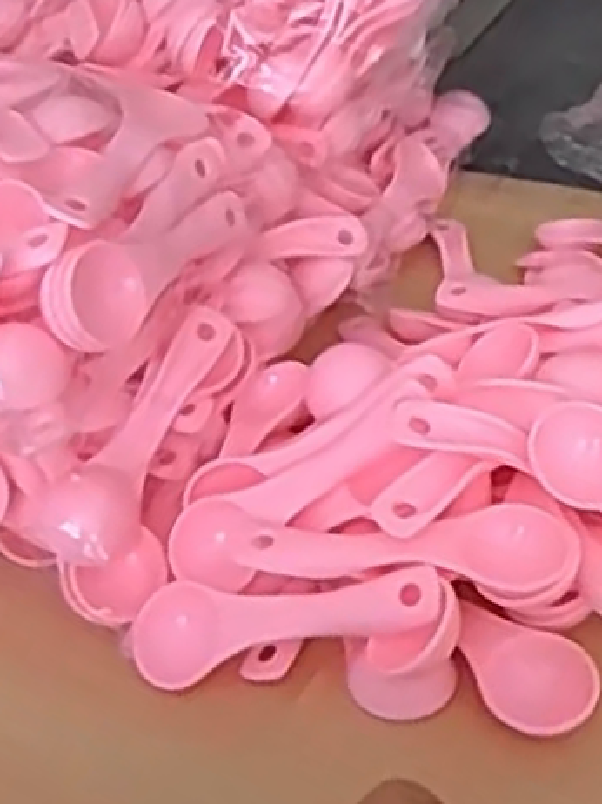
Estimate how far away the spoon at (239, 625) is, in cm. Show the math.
Edge pixels: (131, 651), (438, 574)
Real size across the view ≈ 10.8 cm
Size in pixels = √((438 - 131)² + (651 - 574)²) = 317 px
Focal length ≈ 1170 px
Distance = focal length · real size / size in pixels = 1170 · 10.8 / 317 = 39.9 cm
